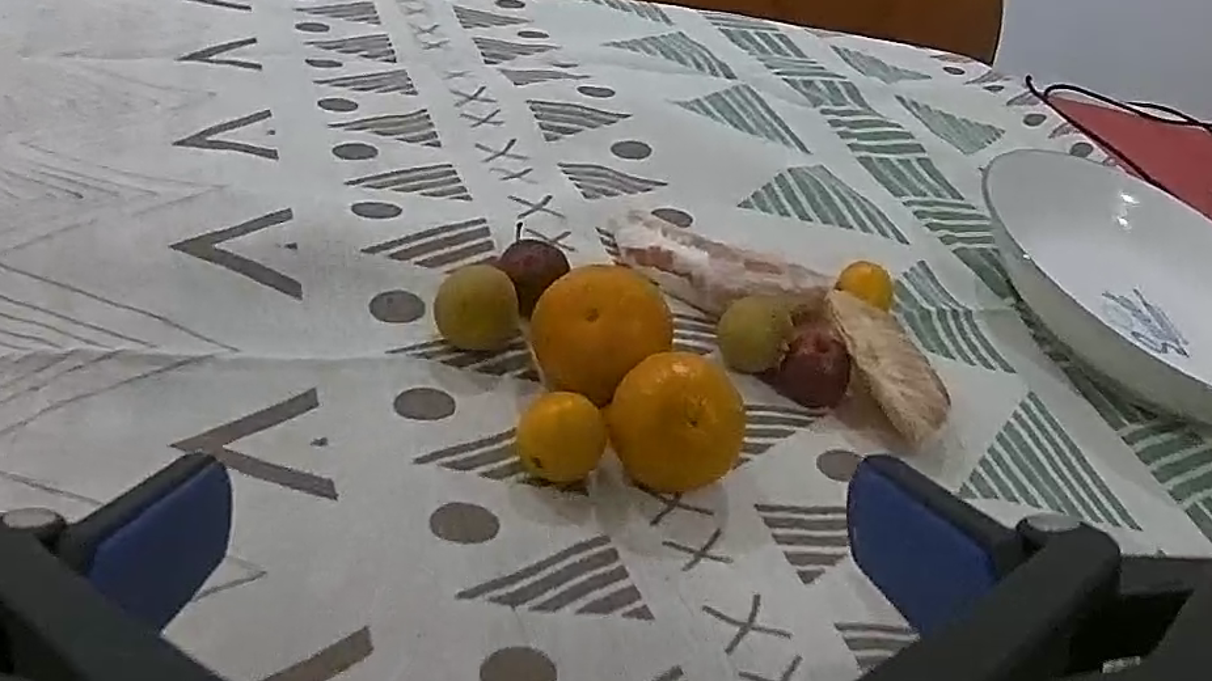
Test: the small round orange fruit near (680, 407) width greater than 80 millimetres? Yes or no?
no
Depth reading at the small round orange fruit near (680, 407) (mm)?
251 millimetres
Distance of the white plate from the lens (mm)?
424 millimetres
